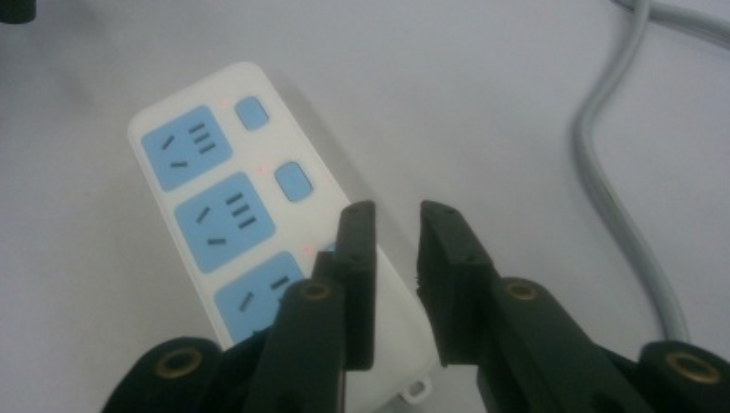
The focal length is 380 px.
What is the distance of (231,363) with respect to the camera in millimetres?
61

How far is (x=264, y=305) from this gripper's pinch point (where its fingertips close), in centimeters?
6.4

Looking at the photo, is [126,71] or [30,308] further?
[126,71]

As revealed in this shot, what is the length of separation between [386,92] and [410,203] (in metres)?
0.068

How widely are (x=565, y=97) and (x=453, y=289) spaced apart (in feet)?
0.572

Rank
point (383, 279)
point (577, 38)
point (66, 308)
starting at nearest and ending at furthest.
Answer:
1. point (383, 279)
2. point (66, 308)
3. point (577, 38)

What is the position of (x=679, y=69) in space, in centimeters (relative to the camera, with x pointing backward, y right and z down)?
(-20.6, 17.5, -7.6)

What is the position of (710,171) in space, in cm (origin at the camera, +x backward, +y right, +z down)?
(-18.5, 17.2, -1.7)

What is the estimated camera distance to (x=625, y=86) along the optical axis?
0.669ft

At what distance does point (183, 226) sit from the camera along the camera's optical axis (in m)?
0.155

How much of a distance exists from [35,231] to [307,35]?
0.180m

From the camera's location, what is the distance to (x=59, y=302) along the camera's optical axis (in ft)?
0.575

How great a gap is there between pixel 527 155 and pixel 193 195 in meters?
0.162

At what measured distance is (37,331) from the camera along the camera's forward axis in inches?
6.72

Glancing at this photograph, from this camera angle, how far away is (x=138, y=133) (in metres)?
0.173

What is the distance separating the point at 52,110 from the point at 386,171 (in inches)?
7.68

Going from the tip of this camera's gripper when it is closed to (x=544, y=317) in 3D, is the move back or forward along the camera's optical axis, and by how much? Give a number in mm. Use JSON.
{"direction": "back", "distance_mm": 49}

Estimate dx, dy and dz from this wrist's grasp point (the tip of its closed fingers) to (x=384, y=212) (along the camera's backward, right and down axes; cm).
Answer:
(-7.2, 0.1, -0.3)

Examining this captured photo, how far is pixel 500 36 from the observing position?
218 millimetres

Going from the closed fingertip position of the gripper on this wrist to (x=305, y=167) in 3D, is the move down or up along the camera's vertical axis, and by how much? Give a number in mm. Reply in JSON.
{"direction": "up", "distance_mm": 23}

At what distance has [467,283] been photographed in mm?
75

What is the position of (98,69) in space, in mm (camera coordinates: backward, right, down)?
(-223, -159, -82)

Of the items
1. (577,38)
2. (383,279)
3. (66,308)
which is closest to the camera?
(383,279)

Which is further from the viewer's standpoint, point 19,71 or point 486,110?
point 19,71

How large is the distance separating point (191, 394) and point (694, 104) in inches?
10.29

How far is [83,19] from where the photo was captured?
238 mm
